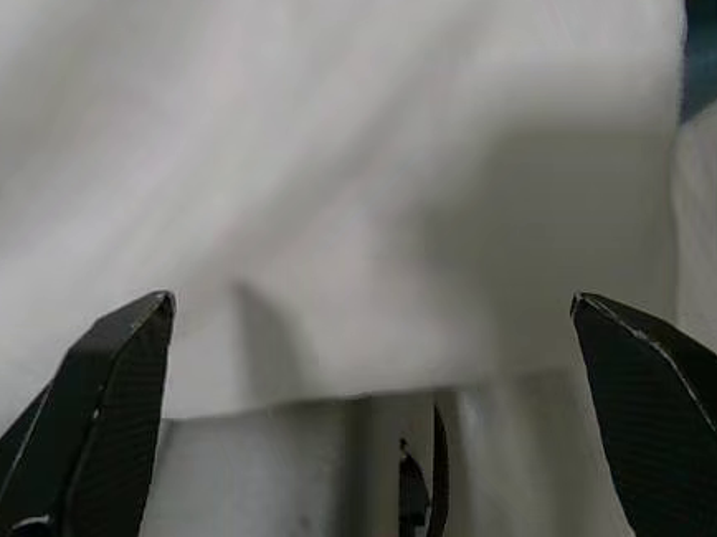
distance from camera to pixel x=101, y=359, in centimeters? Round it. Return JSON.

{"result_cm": 8}

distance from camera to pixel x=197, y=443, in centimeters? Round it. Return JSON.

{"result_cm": 18}

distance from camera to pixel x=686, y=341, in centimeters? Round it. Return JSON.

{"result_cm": 9}

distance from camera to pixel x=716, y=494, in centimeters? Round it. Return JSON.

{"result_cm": 8}

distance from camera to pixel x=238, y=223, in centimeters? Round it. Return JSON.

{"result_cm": 14}

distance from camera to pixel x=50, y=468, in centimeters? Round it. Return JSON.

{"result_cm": 7}

